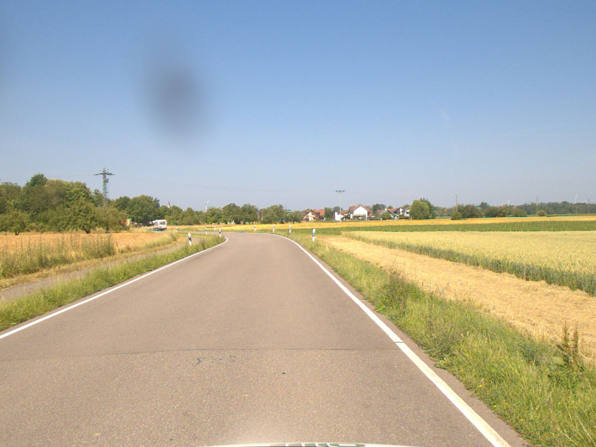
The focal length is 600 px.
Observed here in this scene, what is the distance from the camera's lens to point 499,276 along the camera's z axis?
21100 mm

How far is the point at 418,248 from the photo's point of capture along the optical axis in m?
36.0

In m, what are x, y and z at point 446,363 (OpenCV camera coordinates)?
(1.58, 1.42, 6.47)

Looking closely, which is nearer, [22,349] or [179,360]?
[179,360]

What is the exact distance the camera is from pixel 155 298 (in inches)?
492

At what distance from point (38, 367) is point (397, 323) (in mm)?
4988

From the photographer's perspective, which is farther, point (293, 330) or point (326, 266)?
point (326, 266)

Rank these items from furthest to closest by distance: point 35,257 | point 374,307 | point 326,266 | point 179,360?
point 35,257 > point 326,266 > point 374,307 > point 179,360

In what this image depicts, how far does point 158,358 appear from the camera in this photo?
675cm

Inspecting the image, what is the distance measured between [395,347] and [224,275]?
10.3 meters

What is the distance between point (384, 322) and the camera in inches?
361

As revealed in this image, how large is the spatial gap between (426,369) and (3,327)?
652 centimetres

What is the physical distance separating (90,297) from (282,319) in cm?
587

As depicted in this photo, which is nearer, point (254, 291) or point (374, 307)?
point (374, 307)

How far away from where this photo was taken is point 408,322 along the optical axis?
8710 millimetres

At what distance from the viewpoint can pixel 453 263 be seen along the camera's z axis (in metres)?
27.5

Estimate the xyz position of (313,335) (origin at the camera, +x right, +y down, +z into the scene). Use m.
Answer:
(0.21, 1.44, 8.10)

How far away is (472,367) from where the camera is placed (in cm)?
617

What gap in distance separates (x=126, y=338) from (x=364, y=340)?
3170 mm

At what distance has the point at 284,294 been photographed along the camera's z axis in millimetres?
12541

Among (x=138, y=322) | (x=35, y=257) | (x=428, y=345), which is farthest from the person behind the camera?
(x=35, y=257)

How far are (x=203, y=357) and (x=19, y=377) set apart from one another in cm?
192

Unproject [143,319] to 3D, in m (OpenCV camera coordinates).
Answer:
(-2.47, 1.47, 9.60)
